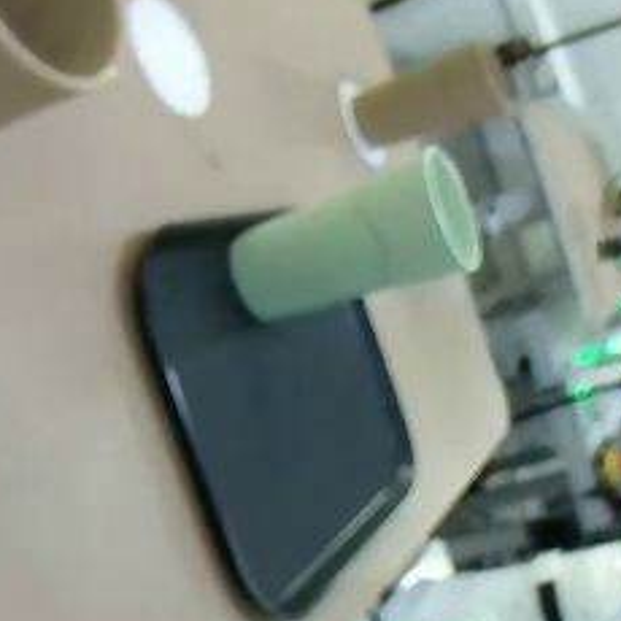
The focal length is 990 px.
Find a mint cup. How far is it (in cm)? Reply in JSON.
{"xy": [400, 228], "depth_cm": 62.7}
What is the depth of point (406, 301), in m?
1.01
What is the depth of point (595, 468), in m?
2.44
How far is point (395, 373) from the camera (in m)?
0.93
